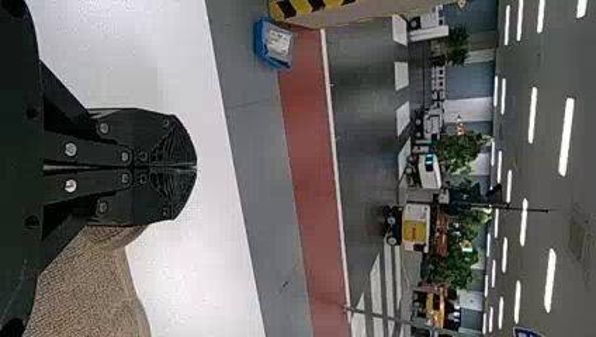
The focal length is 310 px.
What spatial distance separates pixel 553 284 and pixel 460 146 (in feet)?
13.342

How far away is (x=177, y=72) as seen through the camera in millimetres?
279

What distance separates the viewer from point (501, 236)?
9945 millimetres

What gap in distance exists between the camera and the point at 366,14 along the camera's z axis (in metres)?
2.103

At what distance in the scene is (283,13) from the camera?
187.3 cm

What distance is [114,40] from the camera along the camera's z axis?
22.8 cm

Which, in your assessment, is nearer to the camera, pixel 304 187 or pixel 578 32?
pixel 304 187

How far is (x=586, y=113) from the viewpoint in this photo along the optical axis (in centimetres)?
421.1

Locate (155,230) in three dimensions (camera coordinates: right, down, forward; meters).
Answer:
(-0.123, 0.055, 0.261)

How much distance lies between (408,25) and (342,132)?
6.280m

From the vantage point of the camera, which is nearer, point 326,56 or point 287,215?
point 287,215

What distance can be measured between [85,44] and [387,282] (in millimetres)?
5719

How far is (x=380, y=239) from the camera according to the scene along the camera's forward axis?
485.6cm

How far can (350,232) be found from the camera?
11.485 ft

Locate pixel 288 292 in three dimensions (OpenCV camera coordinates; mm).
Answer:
(-65, 890, 2150)

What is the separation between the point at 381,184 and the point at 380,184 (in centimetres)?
8.2

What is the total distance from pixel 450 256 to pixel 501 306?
7.056ft

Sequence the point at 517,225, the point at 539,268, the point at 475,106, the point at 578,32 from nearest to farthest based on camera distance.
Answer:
the point at 578,32 < the point at 539,268 < the point at 517,225 < the point at 475,106

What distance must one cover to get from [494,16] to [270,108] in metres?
14.201

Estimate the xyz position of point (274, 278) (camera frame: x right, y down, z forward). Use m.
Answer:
(-0.151, 0.727, 1.977)

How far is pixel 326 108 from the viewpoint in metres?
2.805

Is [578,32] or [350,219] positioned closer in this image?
[350,219]

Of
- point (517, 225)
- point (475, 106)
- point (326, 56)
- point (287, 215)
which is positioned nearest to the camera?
point (287, 215)
